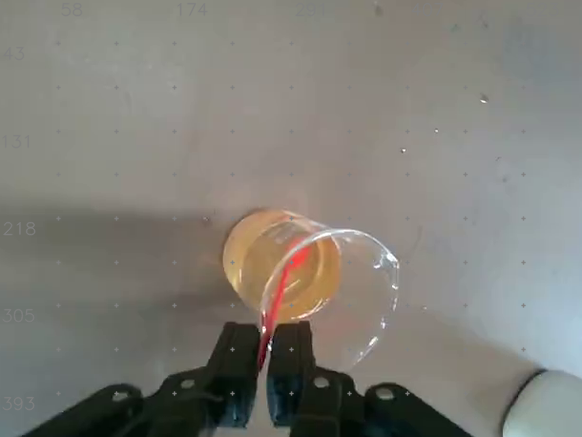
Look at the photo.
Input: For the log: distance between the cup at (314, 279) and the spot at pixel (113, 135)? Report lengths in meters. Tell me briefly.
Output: Best guess: 0.16 metres.
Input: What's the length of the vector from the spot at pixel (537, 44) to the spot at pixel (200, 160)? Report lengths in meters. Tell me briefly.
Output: About 0.32 metres, straight-line.
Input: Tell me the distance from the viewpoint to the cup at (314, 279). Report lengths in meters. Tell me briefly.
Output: I'd estimate 0.26 metres.
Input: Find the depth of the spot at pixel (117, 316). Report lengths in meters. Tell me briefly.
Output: Around 0.24 metres.
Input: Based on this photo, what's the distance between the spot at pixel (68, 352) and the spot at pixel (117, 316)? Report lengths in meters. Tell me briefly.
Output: Roughly 0.04 metres in a straight line.
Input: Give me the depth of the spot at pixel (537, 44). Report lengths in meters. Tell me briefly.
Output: The spot at pixel (537, 44) sits about 0.33 metres away.
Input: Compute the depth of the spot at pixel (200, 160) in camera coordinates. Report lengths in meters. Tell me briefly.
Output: I'd estimate 0.24 metres.
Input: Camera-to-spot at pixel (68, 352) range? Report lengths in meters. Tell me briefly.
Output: Close to 0.23 metres.
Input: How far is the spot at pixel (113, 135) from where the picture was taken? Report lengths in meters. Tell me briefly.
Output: Estimated at 0.22 metres.
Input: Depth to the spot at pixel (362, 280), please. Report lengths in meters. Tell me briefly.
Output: Maybe 0.22 metres.
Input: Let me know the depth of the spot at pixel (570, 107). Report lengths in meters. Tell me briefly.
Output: The camera is 0.36 metres from the spot at pixel (570, 107).
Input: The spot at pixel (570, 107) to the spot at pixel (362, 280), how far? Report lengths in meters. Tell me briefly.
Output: 0.31 metres or so.
